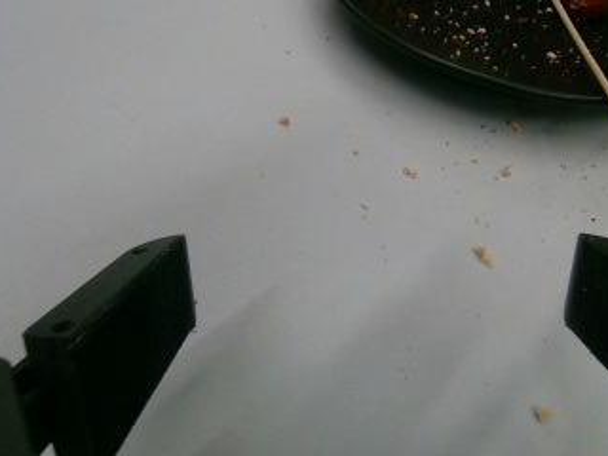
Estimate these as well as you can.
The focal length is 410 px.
Input: I'd like the distance from the camera to the point at (x=14, y=132).
Output: 16.3cm from the camera.
Input: how far is the point at (x=354, y=175) from the point at (x=170, y=339) in real life
Output: Around 9.2cm.
Input: Please report the distance between the lens and the point at (x=44, y=185).
Output: The point at (x=44, y=185) sits about 14.9cm away.
